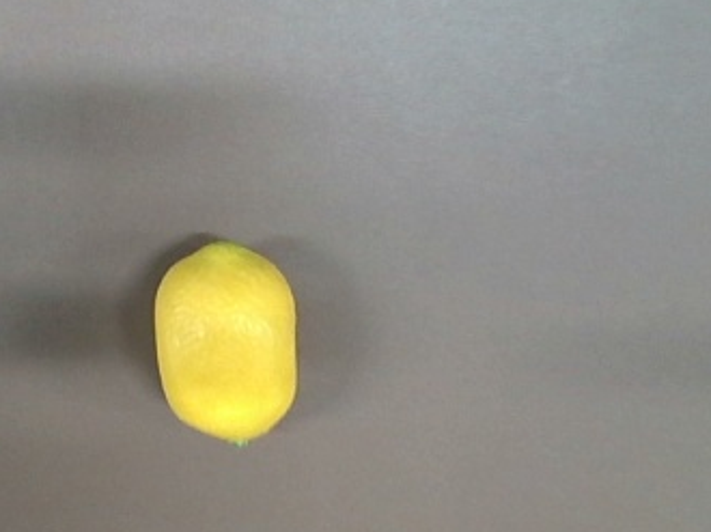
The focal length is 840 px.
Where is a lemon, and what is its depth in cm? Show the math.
Location: (222, 306)
Edges: (226, 242), (226, 440)
Apparent span = 440 - 242 = 198 px
Real span ≈ 8.0 cm
Depth = focal length * real span / apparent span = 840 * 8.0 / 198 = 33.9 cm
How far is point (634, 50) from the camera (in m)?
0.339
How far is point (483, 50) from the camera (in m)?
0.341
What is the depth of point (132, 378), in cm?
38.4
